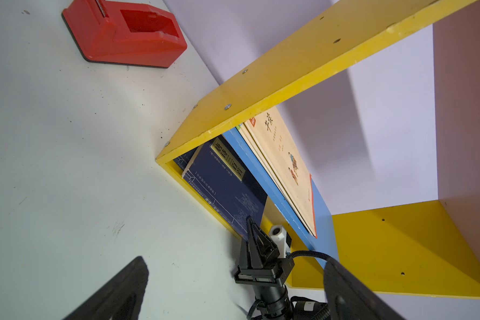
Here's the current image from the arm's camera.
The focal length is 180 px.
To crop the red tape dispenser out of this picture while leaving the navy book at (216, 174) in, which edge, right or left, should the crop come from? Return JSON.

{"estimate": "left"}

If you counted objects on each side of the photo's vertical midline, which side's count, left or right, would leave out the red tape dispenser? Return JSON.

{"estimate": "right"}

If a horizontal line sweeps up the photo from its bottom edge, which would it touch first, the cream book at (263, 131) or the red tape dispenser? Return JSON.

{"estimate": "the cream book"}

